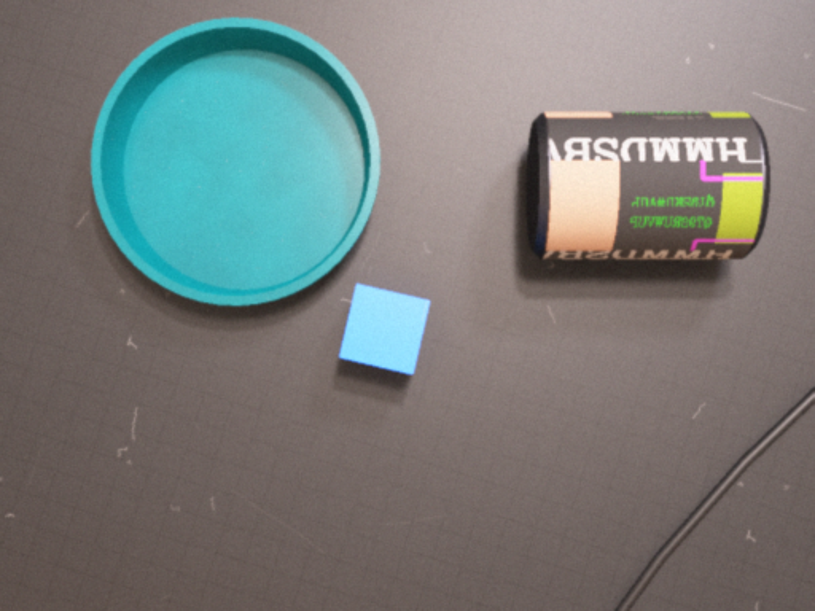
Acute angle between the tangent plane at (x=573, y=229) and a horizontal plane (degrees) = 43
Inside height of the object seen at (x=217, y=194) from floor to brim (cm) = 2.7
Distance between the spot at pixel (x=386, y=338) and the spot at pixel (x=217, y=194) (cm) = 12.6
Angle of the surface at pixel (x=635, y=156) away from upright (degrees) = 75
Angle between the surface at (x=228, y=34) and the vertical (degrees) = 8
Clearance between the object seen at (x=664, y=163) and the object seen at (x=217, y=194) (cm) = 7.8
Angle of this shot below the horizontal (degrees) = 88
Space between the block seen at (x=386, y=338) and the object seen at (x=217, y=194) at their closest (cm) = 1.5
